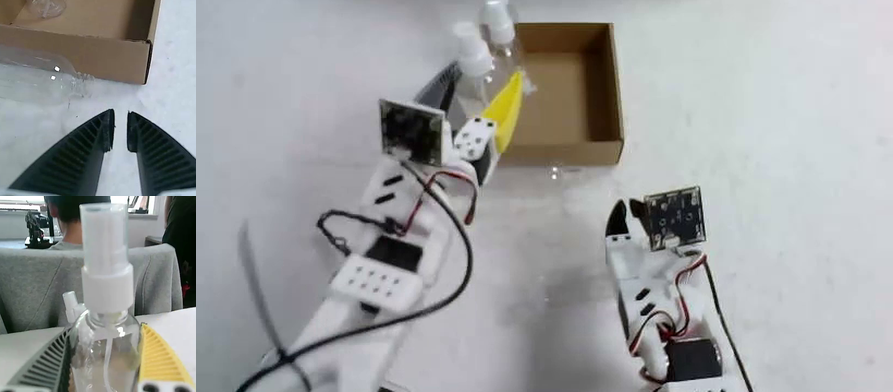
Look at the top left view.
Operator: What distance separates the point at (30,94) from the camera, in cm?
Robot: 22.9 cm
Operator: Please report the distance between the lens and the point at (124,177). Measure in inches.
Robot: 7.3 in
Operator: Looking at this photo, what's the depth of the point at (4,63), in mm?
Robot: 245 mm
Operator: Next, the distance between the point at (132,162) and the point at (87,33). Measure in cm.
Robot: 13.7 cm
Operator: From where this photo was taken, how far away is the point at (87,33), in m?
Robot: 0.261 m
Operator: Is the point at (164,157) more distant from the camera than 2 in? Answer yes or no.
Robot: Yes
